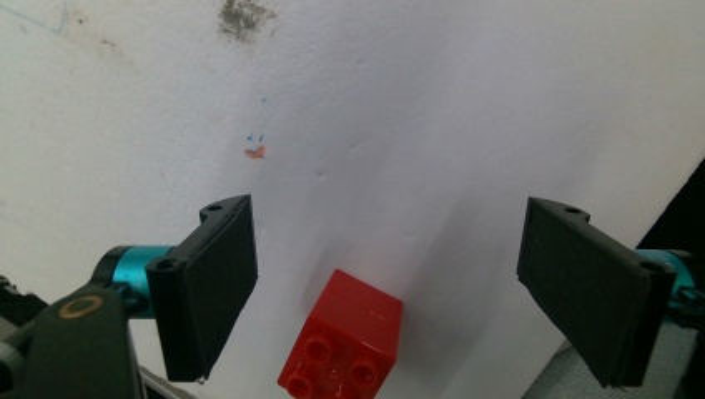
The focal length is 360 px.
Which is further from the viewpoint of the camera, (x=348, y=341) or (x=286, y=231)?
(x=286, y=231)

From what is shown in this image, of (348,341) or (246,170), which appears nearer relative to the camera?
(348,341)

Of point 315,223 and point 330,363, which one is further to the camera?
point 315,223

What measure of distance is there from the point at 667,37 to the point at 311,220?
13.6 cm

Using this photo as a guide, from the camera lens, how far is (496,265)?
0.139 meters

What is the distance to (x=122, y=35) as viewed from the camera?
0.495 ft

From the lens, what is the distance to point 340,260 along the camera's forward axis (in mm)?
152

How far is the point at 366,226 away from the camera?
0.146 m

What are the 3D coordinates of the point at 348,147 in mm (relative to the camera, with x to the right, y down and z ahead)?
(-2, -21, 141)

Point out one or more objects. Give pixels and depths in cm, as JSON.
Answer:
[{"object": "small red brick", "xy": [346, 344], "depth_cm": 11.6}, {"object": "white table", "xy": [433, 125], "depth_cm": 13.3}]

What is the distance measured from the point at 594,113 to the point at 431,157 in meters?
0.056

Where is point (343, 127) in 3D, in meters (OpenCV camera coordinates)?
(-0.004, -0.028, 0.140)

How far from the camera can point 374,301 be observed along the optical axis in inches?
5.55

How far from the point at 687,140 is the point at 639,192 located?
0.021 m

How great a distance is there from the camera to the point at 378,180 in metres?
0.141

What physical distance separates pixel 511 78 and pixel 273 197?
0.101m

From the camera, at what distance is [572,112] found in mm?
123

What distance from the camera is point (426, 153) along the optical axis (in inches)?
5.33
